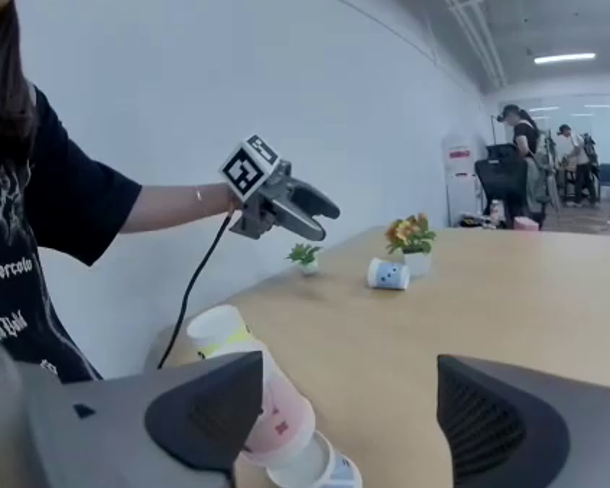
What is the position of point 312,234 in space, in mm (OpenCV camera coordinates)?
(12, -14, 329)

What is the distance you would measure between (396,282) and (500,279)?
24.5cm

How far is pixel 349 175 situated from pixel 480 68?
14.609 feet

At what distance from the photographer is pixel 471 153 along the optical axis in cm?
159.8

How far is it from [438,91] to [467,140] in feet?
2.17

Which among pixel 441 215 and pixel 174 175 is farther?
pixel 441 215

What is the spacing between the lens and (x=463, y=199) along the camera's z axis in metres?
1.76

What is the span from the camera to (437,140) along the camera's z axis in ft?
5.55

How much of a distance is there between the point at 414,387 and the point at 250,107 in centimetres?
91.8

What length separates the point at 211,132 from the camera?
66.3 cm

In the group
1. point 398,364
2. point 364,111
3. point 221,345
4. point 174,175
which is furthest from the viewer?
point 364,111

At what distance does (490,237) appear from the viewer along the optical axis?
0.57 m

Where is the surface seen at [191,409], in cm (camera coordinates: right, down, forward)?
(-3.4, 4.6, 5.1)

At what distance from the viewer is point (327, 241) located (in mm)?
969

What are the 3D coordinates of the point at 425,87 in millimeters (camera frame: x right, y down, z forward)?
(1054, -1485, 1555)

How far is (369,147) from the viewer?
111.3 centimetres

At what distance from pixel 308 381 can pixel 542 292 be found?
47.5cm

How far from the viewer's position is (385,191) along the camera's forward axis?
1214 mm

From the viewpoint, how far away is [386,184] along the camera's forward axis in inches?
48.10

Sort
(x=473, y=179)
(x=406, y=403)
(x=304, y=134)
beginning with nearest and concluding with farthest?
(x=406, y=403) → (x=304, y=134) → (x=473, y=179)

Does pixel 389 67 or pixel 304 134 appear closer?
pixel 304 134

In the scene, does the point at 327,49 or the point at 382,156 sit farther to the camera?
the point at 382,156

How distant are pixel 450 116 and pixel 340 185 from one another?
2.10 meters
